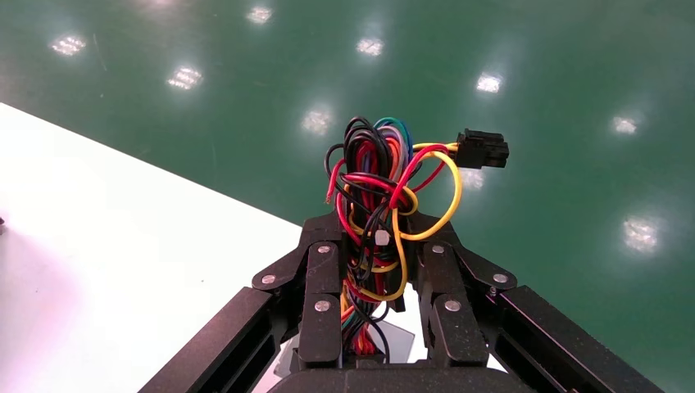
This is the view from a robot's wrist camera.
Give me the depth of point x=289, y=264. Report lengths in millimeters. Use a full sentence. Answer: Relative to the camera, point x=289, y=264 sits at a depth of 105 millimeters.
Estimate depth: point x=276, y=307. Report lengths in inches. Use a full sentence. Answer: Relative to the camera, point x=276, y=307 sits at a depth of 3.7 inches.
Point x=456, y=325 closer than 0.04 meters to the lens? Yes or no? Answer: No.
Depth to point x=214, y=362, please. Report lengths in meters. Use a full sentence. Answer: Measured from the camera, point x=214, y=362 is 0.072 meters away.
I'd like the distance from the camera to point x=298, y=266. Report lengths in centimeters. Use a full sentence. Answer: In this image, the depth of point x=298, y=266 is roughly 10.4 centimeters.
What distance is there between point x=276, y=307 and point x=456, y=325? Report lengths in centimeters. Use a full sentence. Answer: The distance from point x=276, y=307 to point x=456, y=325 is 4.5 centimeters.
